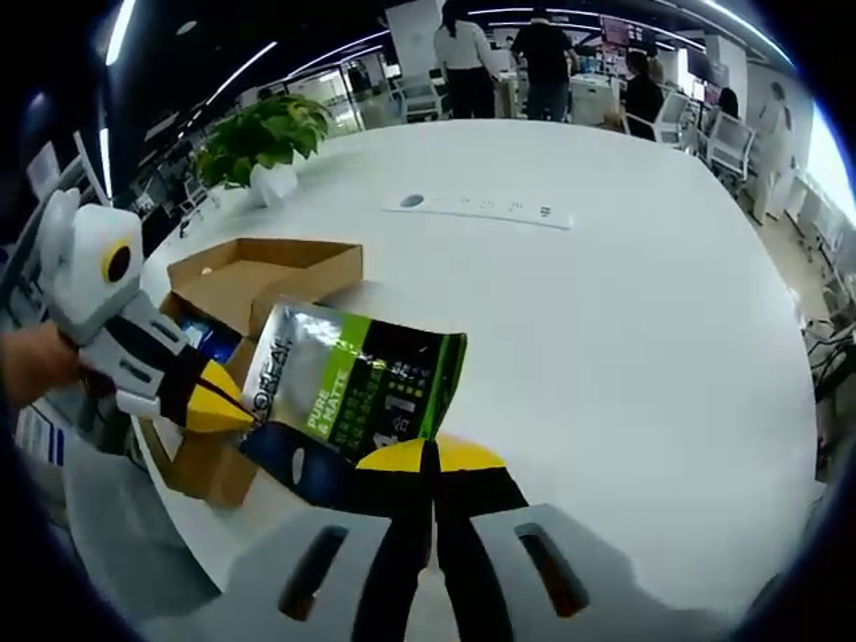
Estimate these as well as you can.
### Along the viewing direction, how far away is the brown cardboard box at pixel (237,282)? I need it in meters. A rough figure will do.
0.32 m

